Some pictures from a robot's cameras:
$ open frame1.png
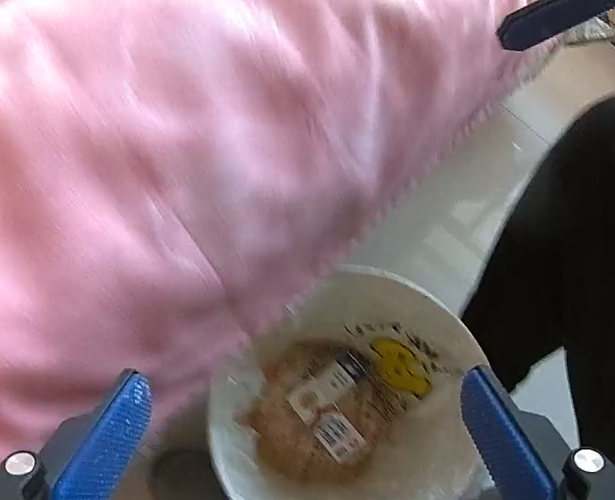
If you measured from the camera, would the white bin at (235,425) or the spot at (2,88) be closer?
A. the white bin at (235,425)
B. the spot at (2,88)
B
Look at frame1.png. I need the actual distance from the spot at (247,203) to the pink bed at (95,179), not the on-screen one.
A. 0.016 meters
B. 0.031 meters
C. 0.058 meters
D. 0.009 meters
C
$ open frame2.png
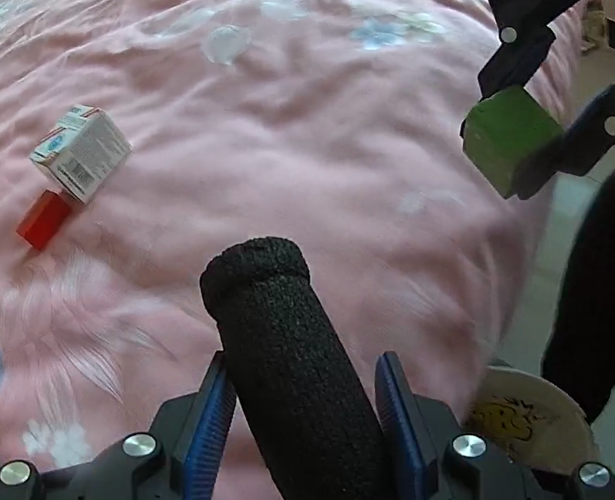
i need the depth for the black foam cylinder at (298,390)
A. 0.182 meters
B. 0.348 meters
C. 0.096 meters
C
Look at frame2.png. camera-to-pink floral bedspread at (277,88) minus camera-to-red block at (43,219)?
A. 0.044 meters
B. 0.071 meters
A
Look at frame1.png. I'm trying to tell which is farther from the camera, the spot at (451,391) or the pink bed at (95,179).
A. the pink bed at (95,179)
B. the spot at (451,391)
B
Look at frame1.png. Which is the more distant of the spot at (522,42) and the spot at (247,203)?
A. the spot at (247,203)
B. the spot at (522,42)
A
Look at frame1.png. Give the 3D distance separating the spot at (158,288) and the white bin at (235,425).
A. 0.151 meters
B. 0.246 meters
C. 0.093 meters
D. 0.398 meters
B
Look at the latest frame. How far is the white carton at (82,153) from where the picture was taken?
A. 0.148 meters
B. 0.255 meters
B
